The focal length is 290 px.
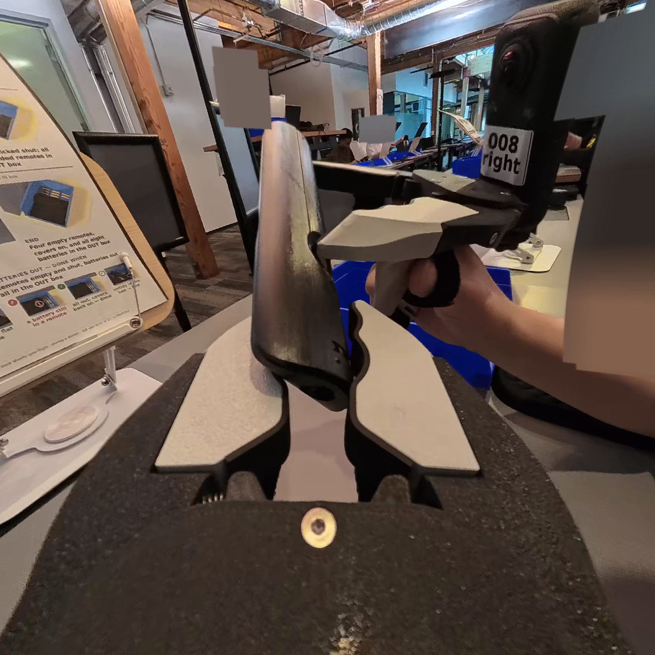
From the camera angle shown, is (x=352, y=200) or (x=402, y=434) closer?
(x=402, y=434)

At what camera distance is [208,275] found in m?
3.104

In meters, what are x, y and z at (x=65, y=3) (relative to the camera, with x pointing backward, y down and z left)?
(-2.840, -3.279, 2.640)

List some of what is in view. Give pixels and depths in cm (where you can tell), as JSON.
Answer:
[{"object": "blue bin", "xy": [460, 351]}, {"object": "black remote", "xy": [294, 260], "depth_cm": 9.4}]

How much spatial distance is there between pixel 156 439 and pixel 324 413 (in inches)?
13.03

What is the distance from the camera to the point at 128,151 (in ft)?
2.507

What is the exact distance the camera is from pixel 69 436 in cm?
38.1

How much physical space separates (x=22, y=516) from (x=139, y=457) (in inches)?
16.29

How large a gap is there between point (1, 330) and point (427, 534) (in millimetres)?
410

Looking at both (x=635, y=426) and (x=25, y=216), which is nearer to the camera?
(x=635, y=426)

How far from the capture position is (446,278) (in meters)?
0.163

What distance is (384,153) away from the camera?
4.437 meters

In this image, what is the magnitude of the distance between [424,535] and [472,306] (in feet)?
0.661

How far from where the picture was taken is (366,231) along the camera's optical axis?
11.8 centimetres

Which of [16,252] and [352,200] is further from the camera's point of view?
[16,252]

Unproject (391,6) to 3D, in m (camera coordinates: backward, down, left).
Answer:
(-4.463, -4.999, -0.996)

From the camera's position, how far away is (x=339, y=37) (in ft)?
15.682

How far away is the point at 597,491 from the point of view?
0.892 ft
